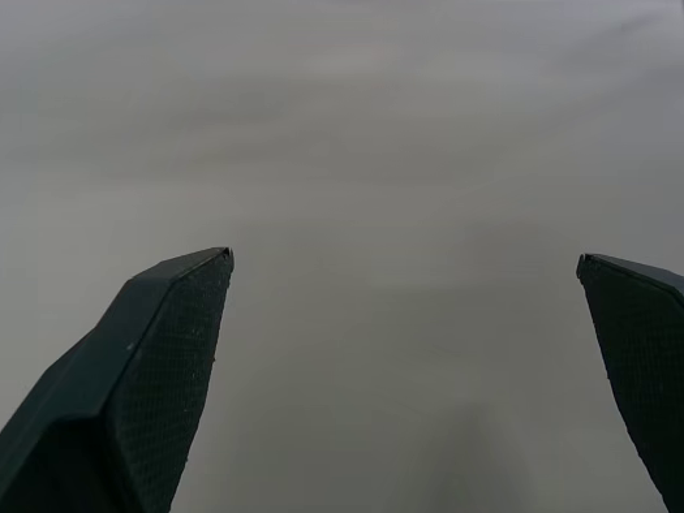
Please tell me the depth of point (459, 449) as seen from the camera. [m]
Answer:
It's roughly 0.080 m from the lens.
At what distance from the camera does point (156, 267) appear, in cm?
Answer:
Estimated at 8.8 cm.
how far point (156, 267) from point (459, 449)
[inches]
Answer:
Roughly 2.3 in in a straight line.
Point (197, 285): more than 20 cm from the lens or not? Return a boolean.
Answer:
False
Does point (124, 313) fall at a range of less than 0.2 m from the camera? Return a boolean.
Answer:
True
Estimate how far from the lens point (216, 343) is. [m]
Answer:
Looks like 0.093 m.
